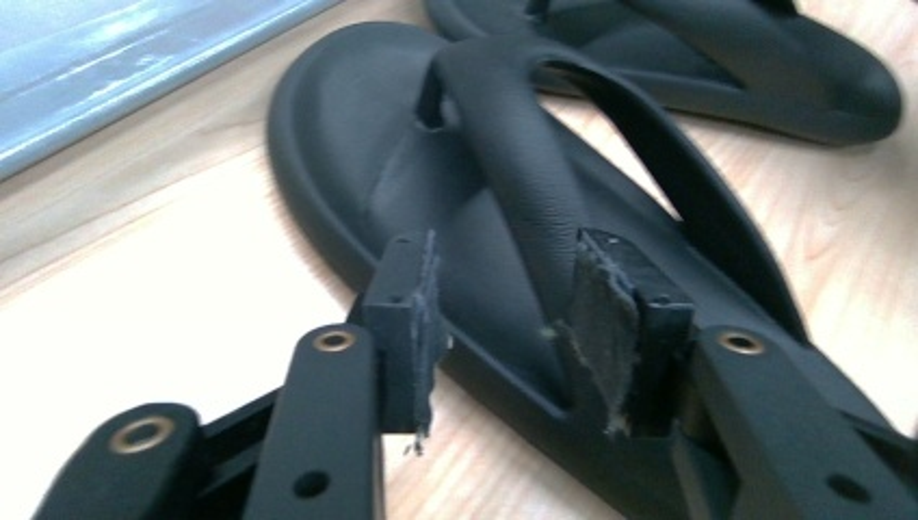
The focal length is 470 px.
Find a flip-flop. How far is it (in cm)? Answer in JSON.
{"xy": [418, 146], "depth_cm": 18.4}
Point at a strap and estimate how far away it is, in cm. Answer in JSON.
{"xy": [483, 70], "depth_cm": 14.9}
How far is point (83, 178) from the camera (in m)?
0.16
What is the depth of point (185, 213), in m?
0.17
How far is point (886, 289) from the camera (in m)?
0.23
